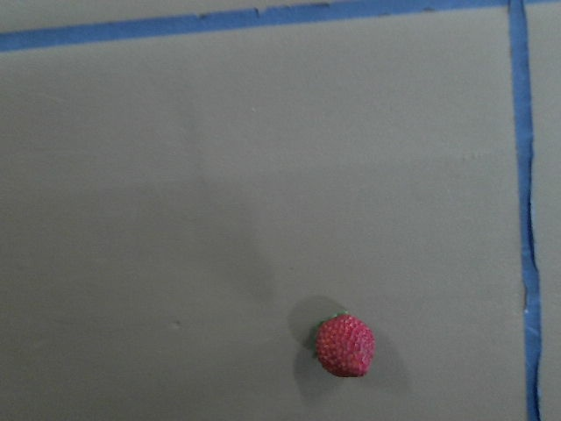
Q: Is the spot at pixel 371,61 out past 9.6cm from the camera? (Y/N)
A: Y
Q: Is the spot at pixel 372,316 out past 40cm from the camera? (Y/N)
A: N
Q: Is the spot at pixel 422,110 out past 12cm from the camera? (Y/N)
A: Y
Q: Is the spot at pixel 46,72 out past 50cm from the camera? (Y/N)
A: N
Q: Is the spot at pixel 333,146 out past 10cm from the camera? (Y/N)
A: Y
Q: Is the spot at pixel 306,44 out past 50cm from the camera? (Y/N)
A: N
